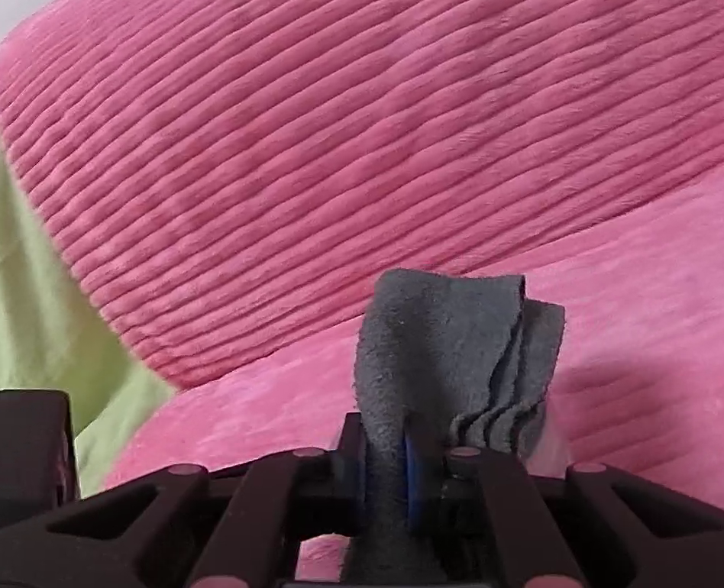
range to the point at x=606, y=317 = 12.5 inches.
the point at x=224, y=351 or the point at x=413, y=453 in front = The point at x=413, y=453.
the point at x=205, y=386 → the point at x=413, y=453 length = 17.6 inches.
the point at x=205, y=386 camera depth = 20.6 inches.
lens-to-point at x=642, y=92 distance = 15.0 inches.
